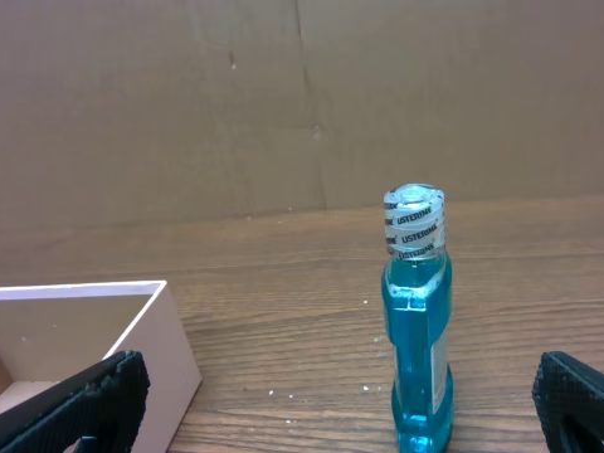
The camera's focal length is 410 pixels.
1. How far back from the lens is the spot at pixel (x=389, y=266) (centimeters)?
21.6 centimeters
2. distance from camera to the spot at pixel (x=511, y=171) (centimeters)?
55.6 centimeters
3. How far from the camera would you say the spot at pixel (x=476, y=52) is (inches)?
19.6 inches
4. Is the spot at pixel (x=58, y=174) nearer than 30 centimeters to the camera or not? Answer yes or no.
no
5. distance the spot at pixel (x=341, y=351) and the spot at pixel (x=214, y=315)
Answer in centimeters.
15.1 centimeters
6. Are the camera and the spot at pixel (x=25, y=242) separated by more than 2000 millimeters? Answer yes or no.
no
